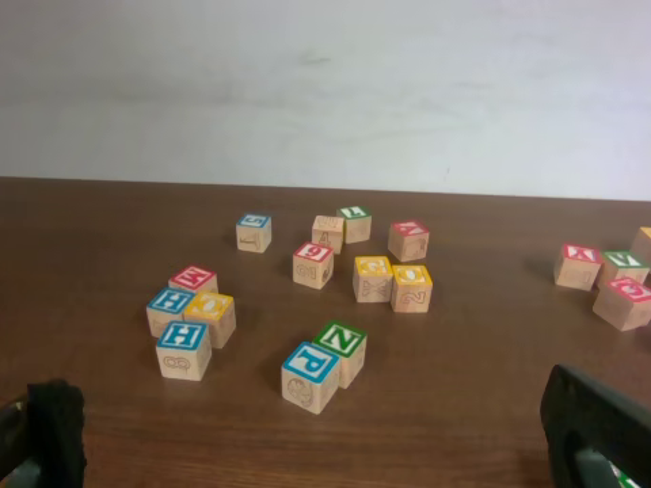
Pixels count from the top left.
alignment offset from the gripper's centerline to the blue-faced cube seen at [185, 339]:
Left: 8 centimeters and down: 13 centimeters.
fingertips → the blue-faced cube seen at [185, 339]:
23 centimeters.
